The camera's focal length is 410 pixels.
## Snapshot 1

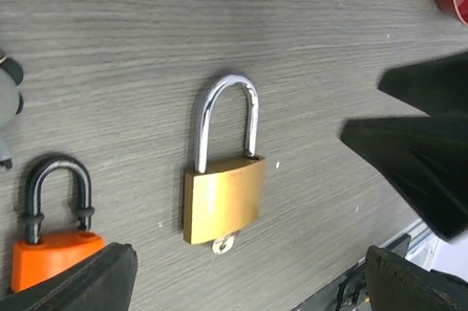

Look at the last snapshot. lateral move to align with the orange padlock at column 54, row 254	9.5 cm left
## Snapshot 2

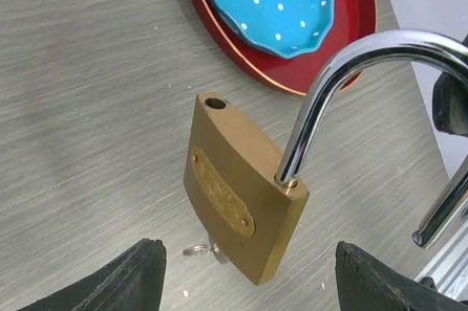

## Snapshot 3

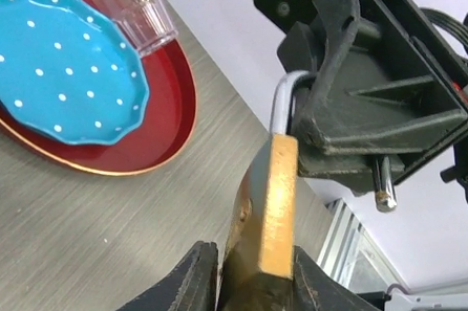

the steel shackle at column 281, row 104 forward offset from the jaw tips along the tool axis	4.3 cm
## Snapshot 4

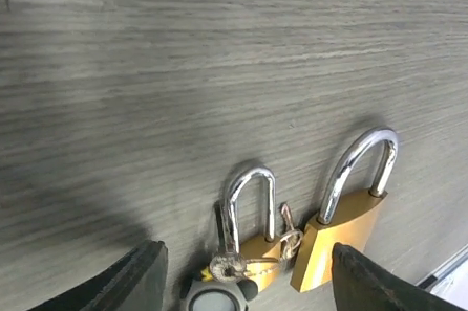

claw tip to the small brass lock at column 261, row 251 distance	4.4 cm
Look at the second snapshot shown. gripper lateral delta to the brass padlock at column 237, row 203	0.5 cm left
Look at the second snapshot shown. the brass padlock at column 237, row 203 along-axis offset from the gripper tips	2.2 cm
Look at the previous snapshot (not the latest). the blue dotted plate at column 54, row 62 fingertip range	42.3 cm
